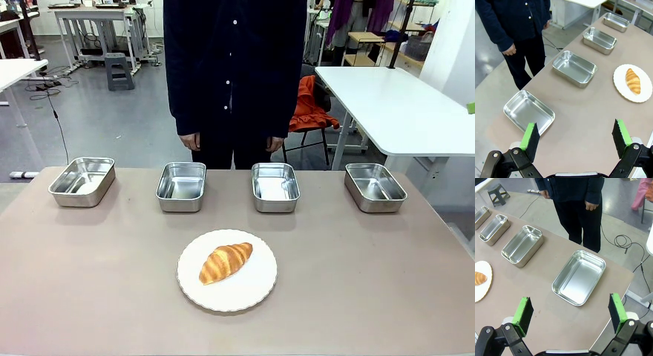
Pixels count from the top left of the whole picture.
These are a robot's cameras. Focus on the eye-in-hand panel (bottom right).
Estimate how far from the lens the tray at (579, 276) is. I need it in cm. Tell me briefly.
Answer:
The range from the camera to the tray at (579, 276) is 49.7 cm.
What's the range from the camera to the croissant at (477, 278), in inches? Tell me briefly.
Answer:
Seen from the camera, the croissant at (477, 278) lies at a depth of 21.5 in.
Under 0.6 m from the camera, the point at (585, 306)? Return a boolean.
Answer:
true
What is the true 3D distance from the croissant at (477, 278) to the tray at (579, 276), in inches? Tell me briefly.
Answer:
Taking depth into account, the croissant at (477, 278) and the tray at (579, 276) are 18.7 in apart.
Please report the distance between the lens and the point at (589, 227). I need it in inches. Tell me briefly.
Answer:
The point at (589, 227) appears at a camera distance of 40.5 in.
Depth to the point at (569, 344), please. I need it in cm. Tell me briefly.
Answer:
The z-distance from the camera to the point at (569, 344) is 39.6 cm.
